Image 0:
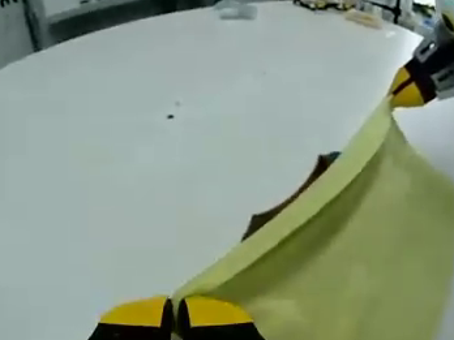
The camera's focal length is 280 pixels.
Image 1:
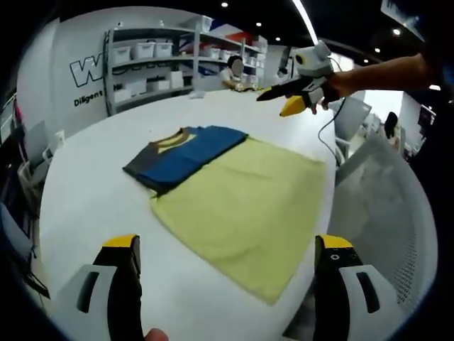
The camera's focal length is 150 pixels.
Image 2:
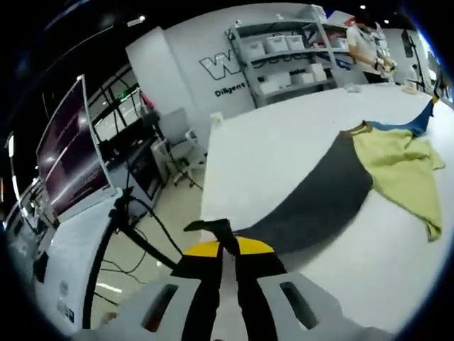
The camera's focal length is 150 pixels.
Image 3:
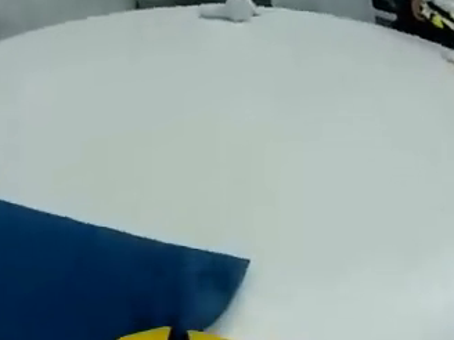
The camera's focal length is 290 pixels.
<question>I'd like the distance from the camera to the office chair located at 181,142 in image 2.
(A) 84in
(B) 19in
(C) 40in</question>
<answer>A</answer>
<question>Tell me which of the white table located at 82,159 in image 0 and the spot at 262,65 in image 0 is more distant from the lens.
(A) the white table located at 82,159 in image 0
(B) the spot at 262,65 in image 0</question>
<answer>B</answer>
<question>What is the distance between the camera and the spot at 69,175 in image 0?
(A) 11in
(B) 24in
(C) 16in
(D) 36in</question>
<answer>A</answer>
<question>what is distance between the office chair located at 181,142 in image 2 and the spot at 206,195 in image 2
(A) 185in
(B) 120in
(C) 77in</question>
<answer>C</answer>
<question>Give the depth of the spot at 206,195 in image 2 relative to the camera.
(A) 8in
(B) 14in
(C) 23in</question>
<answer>B</answer>
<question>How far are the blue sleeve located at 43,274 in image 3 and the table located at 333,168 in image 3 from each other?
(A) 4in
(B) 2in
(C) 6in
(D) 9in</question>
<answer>D</answer>
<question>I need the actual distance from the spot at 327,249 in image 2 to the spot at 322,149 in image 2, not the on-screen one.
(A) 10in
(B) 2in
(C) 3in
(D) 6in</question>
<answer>A</answer>
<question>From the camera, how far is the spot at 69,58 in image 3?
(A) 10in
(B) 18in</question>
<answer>B</answer>
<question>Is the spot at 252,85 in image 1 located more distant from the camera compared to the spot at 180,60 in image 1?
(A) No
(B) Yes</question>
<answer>A</answer>
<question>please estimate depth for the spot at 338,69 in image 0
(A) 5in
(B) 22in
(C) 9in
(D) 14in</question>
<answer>B</answer>
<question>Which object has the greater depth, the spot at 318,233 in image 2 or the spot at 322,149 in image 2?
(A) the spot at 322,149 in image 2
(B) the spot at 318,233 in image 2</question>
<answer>A</answer>
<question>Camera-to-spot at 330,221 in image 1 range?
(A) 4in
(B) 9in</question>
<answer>B</answer>
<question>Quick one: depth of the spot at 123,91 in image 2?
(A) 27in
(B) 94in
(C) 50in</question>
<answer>B</answer>
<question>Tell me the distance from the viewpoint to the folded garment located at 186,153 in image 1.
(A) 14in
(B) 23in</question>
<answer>A</answer>
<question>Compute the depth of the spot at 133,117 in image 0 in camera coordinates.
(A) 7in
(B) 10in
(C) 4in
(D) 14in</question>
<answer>D</answer>
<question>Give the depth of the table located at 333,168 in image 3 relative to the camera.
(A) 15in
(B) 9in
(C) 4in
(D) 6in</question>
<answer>B</answer>
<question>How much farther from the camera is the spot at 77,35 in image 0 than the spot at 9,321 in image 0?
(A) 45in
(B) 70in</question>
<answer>B</answer>
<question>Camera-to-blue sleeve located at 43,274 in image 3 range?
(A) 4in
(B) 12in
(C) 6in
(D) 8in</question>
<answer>C</answer>
